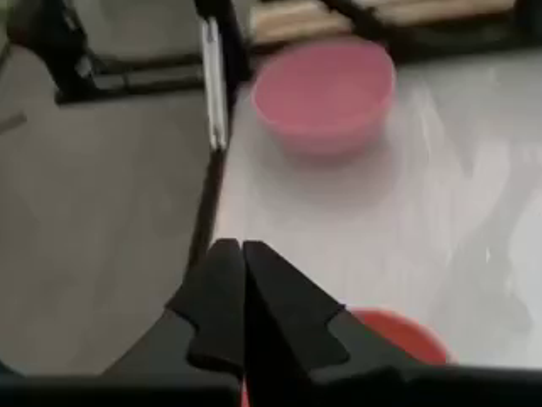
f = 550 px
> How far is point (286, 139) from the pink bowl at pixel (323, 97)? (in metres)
0.078
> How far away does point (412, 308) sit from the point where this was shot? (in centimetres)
49.9
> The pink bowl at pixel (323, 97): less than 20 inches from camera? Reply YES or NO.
NO
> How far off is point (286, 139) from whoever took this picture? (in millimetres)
587
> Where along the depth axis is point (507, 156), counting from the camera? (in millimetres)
573
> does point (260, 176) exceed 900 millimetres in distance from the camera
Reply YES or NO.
NO
